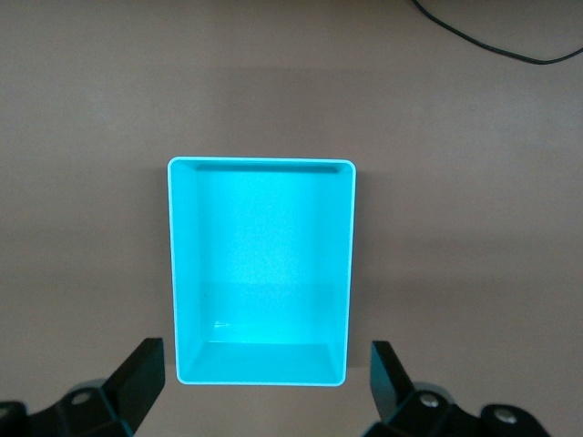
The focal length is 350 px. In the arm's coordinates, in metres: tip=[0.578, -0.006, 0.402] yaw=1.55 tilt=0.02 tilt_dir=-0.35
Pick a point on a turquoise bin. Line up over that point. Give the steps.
Turquoise bin: at (261, 225)
Where the gripper would land: (286, 222)
Gap right in the image ~ -0.039 m
Gap up in the image ~ -0.004 m
Image right, in the arm's axes = (cos(yaw), sin(yaw)) = (cos(1.55), sin(1.55)) = (0.021, 1.000)
Image up, in the arm's axes = (-sin(yaw), cos(yaw)) = (-1.000, 0.021)
Move = gap right * image right + gap up * image up = -0.039 * (0.021, 1.000) + (-0.004) * (-1.000, 0.021) = (0.003, -0.039) m
Goal = tip + move = (0.578, -0.006) + (0.003, -0.039) = (0.581, -0.045) m
Distance to move = sqrt(0.003**2 + (-0.039)**2) = 0.039 m
Lined up before moving (within 0.02 m)? 0.039 >= 0.02, so no
